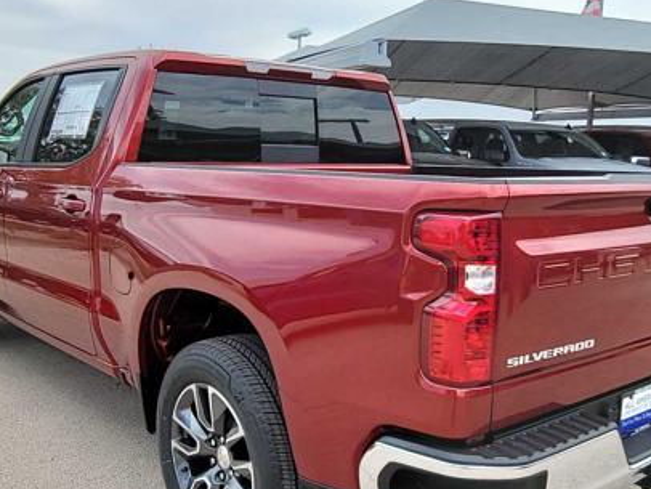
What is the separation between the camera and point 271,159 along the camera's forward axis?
3.59 m

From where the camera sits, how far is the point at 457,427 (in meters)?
1.94

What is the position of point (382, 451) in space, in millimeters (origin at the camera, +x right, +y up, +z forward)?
(157, -572, 2026)

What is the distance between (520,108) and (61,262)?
22.9 metres

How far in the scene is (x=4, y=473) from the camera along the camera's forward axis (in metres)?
3.42

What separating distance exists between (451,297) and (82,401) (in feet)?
10.3

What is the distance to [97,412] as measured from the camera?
420cm

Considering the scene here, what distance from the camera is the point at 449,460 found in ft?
6.26

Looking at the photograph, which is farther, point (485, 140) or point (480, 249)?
point (485, 140)

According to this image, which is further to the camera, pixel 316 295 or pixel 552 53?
pixel 552 53

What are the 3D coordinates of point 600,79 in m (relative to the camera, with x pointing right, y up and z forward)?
(6.23, 3.73, 16.97)

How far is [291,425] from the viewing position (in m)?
2.31

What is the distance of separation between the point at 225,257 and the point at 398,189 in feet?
2.52

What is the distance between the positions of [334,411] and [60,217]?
6.43 ft

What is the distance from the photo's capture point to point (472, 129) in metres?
12.2

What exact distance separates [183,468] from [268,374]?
67 cm

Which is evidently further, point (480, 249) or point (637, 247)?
point (637, 247)

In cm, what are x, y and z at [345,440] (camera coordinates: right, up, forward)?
(6, -57, 215)

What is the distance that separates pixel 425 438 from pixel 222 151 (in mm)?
1907

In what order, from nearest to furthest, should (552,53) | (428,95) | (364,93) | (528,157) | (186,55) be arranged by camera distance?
(186,55) → (364,93) → (528,157) → (552,53) → (428,95)

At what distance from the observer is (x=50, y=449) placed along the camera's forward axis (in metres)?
3.70

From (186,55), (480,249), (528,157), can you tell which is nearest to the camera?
(480,249)

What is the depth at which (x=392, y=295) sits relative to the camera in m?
2.00
